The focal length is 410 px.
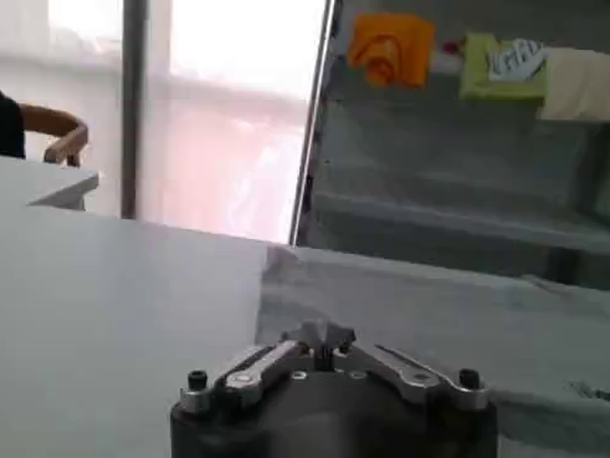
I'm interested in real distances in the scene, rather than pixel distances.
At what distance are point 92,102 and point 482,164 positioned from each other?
147.3 cm

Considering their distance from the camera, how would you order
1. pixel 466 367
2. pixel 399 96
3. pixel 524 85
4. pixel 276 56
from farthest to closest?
pixel 276 56 > pixel 399 96 > pixel 524 85 > pixel 466 367

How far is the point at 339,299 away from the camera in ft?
1.315

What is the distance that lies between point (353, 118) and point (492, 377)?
1125mm

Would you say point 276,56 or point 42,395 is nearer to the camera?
point 42,395

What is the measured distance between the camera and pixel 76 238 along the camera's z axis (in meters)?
0.439

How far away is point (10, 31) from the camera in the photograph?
4.977 feet

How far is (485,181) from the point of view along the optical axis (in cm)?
140.9

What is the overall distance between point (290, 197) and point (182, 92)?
1.871ft

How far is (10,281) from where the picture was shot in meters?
0.340

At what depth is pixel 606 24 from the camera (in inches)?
50.55

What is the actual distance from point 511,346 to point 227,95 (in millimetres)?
1394

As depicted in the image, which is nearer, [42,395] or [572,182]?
[42,395]

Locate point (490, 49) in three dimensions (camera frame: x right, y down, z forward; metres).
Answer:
(0.422, -0.410, 0.944)

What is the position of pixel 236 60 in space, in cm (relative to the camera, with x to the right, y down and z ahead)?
(-25.0, -61.4, 149.3)

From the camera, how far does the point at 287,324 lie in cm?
34.5

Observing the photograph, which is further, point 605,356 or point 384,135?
point 384,135

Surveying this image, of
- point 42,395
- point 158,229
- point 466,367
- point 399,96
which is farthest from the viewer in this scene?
point 399,96

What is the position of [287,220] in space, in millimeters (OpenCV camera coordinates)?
(-71, -32, 1657)

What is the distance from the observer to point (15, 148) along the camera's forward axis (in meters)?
1.376

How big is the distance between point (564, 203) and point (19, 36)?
2073 millimetres

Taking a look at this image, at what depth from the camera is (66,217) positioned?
0.484 m

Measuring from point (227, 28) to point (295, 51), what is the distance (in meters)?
0.256
